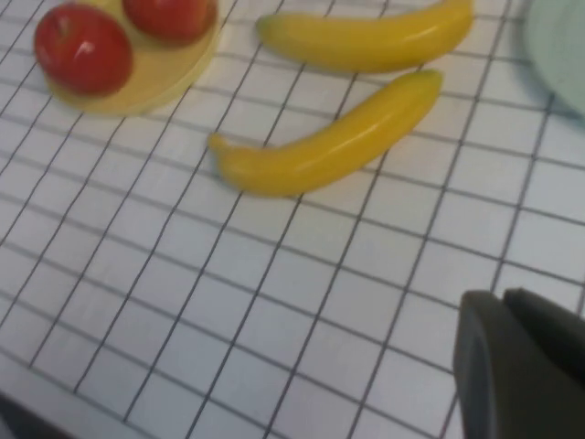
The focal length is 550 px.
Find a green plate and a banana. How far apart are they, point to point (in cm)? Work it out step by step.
Green plate: at (555, 22), depth ≈ 41.8 cm
Banana: at (398, 41), depth ≈ 41.6 cm
Offset in the image plane ≈ 11.8 cm
Depth offset = 41.8 − 41.6 = 0.2 cm
Straight-line distance = √(offset in the image plane² + depth offset²) = √(11.8² + 0.2²) = 11.8 cm
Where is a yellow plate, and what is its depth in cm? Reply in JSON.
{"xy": [165, 69], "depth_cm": 50.4}
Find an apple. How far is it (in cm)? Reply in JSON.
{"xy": [82, 46], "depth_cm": 45.5}
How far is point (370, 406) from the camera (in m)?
0.345
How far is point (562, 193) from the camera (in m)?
0.365
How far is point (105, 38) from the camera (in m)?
0.462
